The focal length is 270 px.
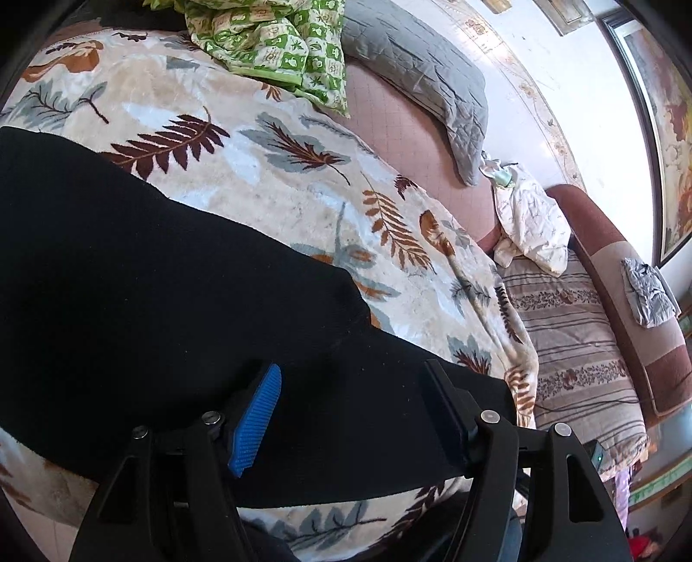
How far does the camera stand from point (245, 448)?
7.0 centimetres

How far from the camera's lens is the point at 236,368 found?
107 millimetres

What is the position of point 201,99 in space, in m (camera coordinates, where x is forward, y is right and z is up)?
(0.201, -0.164, 0.217)

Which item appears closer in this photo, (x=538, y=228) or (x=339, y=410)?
(x=339, y=410)

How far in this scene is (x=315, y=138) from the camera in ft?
1.119

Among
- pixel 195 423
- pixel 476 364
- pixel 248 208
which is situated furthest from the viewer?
pixel 476 364

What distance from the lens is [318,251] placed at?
0.211m

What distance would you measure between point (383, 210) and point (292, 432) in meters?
0.331

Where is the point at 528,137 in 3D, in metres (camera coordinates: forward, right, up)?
(0.697, 0.671, 0.588)

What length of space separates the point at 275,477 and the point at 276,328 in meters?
0.074

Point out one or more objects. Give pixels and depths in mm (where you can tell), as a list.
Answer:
- grey quilted pillow (424, 73): 406 mm
- green patterned cloth (277, 43)

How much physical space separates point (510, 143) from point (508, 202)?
11.79 inches

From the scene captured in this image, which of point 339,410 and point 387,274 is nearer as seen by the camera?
point 339,410

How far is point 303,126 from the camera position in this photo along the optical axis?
1.111 ft

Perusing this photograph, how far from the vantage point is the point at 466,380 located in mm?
257

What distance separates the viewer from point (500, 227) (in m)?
0.728

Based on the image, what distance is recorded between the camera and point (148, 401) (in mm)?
76

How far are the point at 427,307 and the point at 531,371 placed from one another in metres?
0.311
